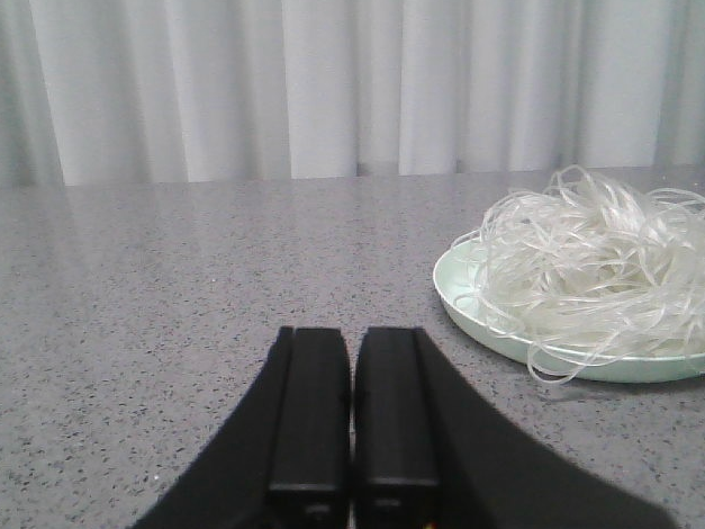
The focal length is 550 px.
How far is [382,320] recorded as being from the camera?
0.347 m

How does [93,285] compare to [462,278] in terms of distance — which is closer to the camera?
[462,278]

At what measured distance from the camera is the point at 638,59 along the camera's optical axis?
25.59 inches

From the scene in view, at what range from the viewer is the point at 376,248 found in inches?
18.33

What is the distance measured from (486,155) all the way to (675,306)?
0.492 meters

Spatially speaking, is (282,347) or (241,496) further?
(282,347)

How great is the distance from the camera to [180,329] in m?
0.349

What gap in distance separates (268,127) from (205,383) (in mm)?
487

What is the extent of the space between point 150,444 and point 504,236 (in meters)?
0.215

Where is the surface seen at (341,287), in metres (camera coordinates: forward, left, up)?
(0.395, 0.008, -0.016)

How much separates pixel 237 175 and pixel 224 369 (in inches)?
18.47

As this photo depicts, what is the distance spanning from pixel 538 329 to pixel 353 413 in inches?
8.52

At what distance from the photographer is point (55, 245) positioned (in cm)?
51.0

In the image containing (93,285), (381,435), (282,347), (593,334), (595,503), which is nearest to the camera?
(595,503)

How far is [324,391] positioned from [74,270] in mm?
418

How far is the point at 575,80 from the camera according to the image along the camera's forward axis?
697 mm

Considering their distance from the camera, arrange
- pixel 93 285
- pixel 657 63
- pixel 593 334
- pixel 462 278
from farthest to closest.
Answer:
pixel 657 63, pixel 93 285, pixel 462 278, pixel 593 334

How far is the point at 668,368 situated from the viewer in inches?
10.34

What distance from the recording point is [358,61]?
26.82 inches

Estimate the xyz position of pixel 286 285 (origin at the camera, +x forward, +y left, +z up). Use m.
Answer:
(0.403, 0.048, -0.015)

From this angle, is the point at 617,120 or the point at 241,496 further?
the point at 617,120

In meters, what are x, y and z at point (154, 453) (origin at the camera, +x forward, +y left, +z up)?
(0.245, 0.086, -0.081)

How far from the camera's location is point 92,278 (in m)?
0.432
